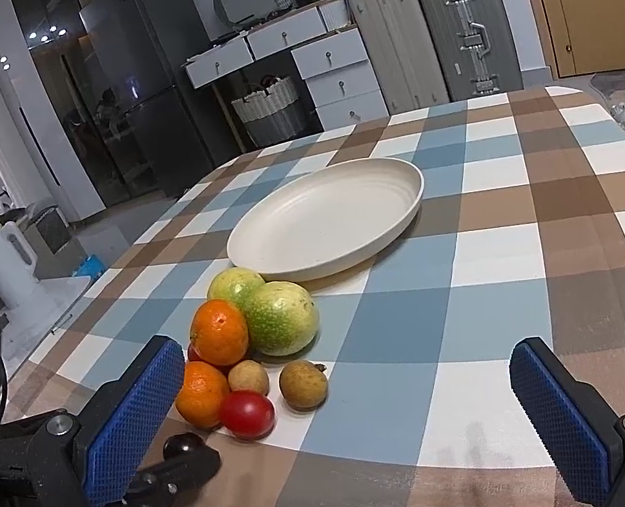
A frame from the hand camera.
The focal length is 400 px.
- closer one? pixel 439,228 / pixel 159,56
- Looking at pixel 439,228 and pixel 159,56, what sits nearer the lens is pixel 439,228.
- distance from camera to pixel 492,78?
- Pixel 492,78 appears at a camera distance of 148 cm.
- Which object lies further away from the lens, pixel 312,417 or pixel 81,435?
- Of pixel 312,417 and pixel 81,435, the one farther from the camera is pixel 312,417.
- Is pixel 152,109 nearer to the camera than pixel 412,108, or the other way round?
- Of pixel 412,108 and pixel 152,109, nearest the camera position is pixel 412,108.
